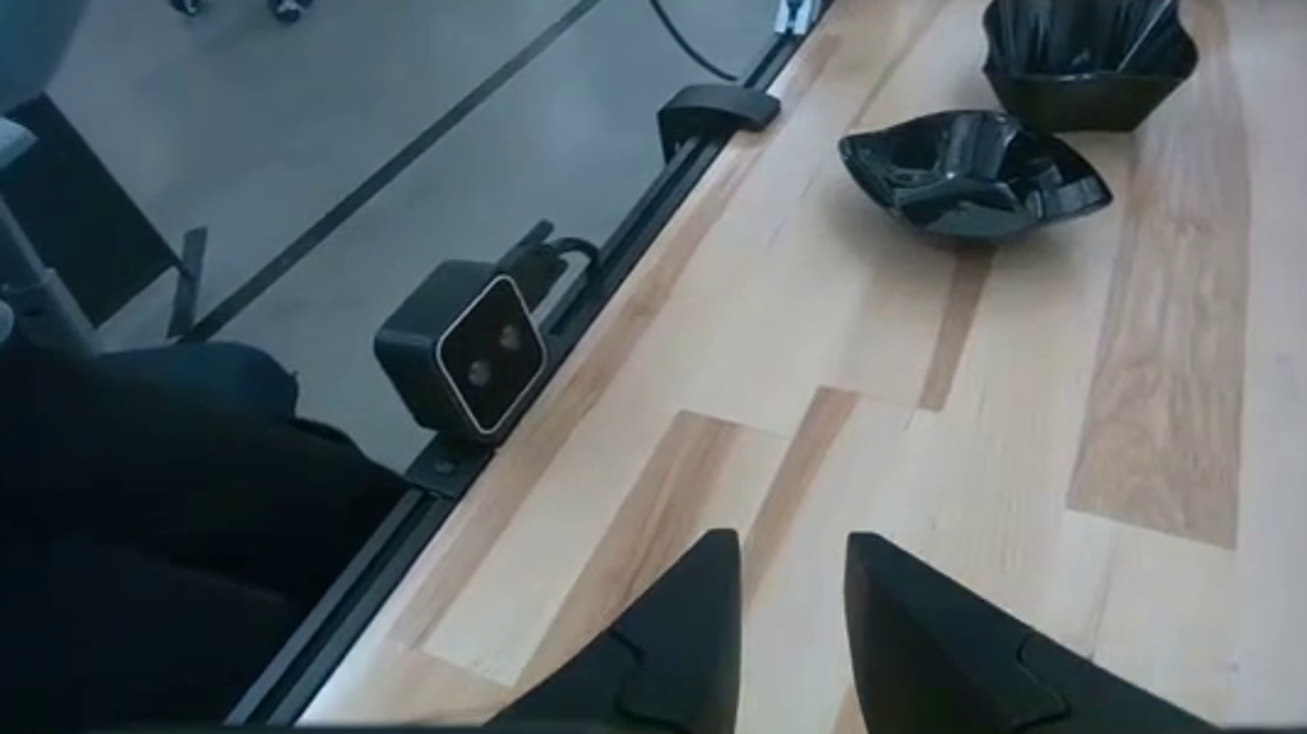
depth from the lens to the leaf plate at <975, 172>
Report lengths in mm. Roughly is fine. 331 mm.
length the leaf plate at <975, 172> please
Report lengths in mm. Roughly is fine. 97 mm.
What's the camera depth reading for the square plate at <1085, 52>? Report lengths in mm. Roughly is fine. 381 mm.
